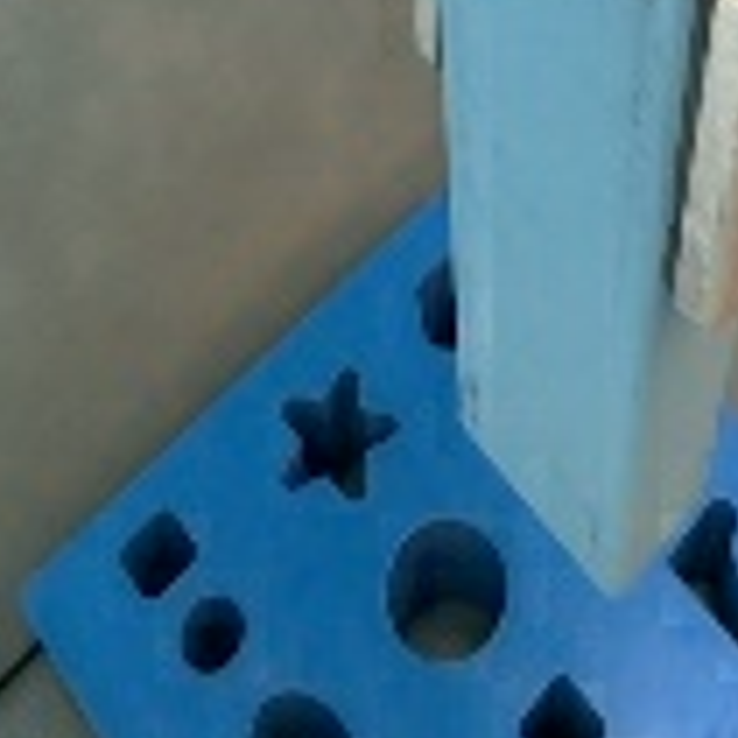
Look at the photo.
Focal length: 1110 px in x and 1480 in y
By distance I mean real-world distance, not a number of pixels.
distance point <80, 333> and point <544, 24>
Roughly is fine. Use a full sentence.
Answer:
The estimated distance from point <544, 24> to point <80, 333> is 35 cm.
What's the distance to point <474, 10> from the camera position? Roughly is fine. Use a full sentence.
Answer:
The camera sees point <474, 10> at a depth of 14 cm.
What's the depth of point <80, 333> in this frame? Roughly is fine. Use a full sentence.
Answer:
The z-distance from the camera to point <80, 333> is 46 cm.
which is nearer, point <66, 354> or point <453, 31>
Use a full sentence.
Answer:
In this photo, of point <66, 354> and point <453, 31>, the one closer to the camera is point <453, 31>.
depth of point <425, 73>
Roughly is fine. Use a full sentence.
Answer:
The scene depth at point <425, 73> is 53 cm.
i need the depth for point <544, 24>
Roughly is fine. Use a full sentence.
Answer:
Along the camera's viewing axis, point <544, 24> is 13 cm out.
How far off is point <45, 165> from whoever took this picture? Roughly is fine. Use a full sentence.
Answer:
Along the camera's viewing axis, point <45, 165> is 45 cm out.
